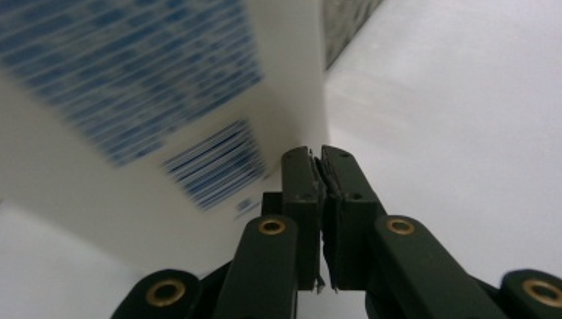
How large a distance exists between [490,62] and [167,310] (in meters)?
0.20

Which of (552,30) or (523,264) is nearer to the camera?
(523,264)

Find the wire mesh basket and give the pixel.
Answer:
[355,12]

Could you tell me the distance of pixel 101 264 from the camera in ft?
0.48

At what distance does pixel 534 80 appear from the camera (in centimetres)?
16.5

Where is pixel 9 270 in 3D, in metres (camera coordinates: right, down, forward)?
(-0.125, 0.051, 0.153)

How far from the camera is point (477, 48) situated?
181mm

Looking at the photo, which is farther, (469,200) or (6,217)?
(6,217)

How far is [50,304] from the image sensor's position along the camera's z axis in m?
0.14

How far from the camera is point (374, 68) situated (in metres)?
0.18

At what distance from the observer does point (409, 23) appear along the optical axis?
0.20 meters

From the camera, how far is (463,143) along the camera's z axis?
0.15 m

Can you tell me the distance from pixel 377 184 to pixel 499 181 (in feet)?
0.17

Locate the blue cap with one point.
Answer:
[117,103]

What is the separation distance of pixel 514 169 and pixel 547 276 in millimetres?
103

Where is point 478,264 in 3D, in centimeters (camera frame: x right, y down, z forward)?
(7.7, 4.1, 12.6)

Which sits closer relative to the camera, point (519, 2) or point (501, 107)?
point (501, 107)

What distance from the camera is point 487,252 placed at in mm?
128

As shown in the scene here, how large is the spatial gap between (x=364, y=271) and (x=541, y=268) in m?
0.09
